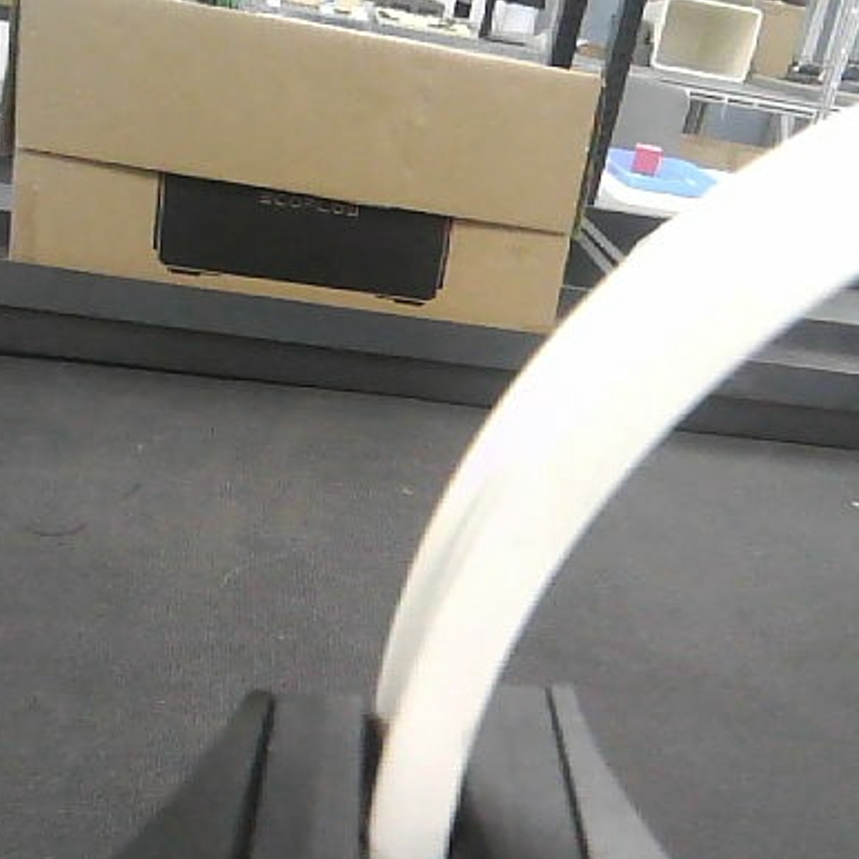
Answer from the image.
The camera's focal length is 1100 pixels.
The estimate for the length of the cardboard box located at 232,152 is 450 millimeters.
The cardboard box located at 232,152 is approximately 211 millimeters in width.
